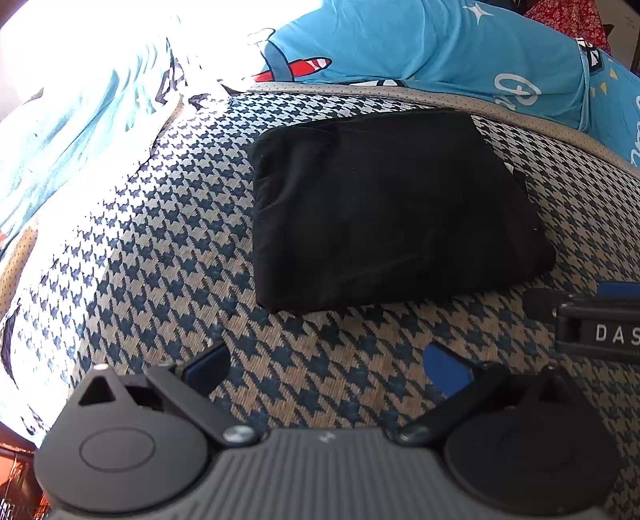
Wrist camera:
What distance is there between pixel (453, 361) and pixel (205, 170) in cm?

28.2

How far is pixel (157, 386) from where the picture was taken in cm?

7.3

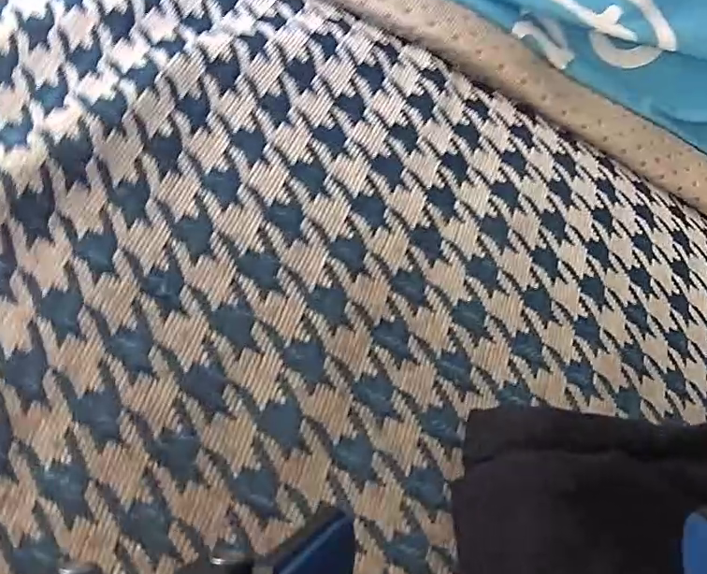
What distance is there between pixel (244, 224) and pixel (541, 337) in cm?

11.2

How far is pixel (124, 251) from where the picture was taken in cm?

20.6

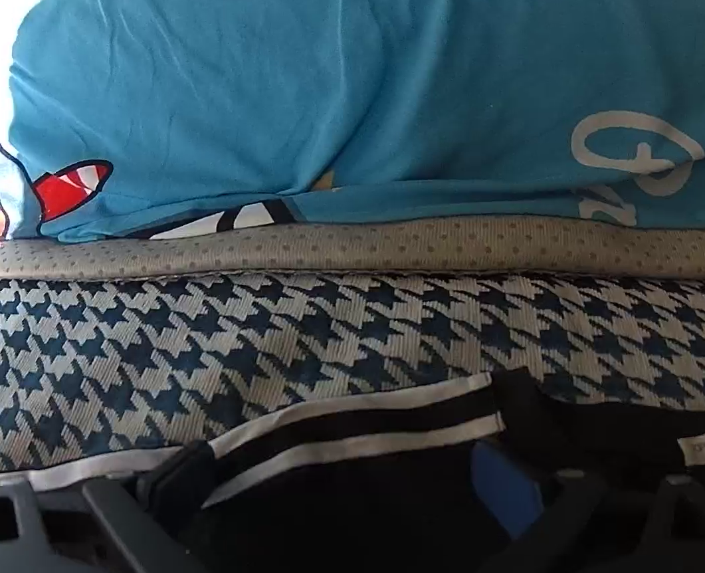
What distance is there between pixel (133, 156) and pixel (11, 248) in cm?

9.6

How far is pixel (549, 408) from where the picture was taken in cm?

15.1

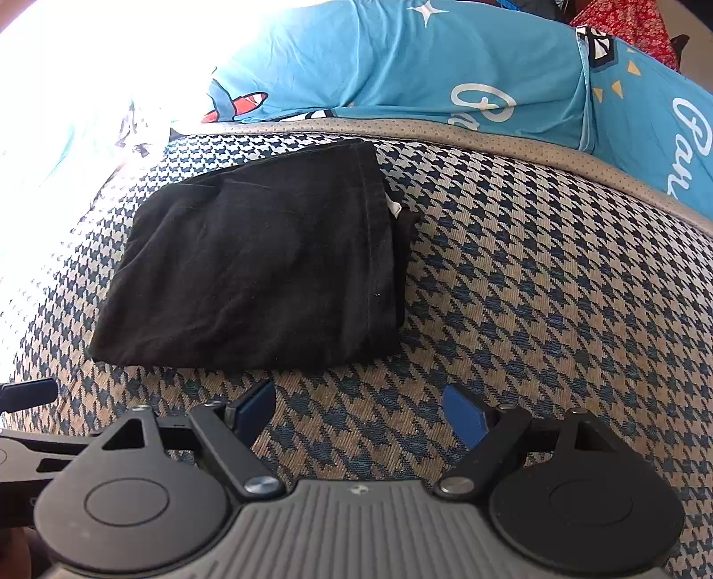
What distance is there between pixel (333, 139) and pixel (126, 141) in cm?

38.7

How far is pixel (433, 367) from where the picture was taken in cm?

19.7

